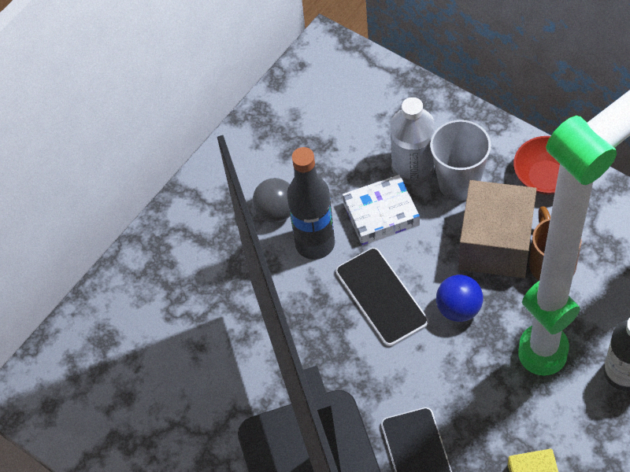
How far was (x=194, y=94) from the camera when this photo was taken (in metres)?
2.152

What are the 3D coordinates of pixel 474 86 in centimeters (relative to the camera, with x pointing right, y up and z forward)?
(28.1, 26.4, 242.3)

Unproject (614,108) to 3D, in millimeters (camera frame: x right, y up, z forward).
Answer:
(329, 141, 1513)

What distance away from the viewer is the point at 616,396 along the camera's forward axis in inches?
74.63

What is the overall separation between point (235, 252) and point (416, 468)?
0.434 m

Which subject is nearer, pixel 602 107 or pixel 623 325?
pixel 623 325

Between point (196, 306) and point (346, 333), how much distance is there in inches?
8.87

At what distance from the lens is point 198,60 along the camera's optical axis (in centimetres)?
211.0

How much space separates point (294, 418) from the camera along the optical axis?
1.902 m

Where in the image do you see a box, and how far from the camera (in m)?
(497, 228), 1.950 m

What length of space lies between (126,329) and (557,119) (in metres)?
0.835

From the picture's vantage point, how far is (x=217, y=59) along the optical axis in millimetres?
2160

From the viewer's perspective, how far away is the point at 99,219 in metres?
2.100

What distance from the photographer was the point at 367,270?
201.4 cm

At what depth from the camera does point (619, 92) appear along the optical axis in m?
2.177

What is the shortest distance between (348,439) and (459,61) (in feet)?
2.632

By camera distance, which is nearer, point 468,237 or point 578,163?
point 578,163

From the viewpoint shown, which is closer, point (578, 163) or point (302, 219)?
point (578, 163)
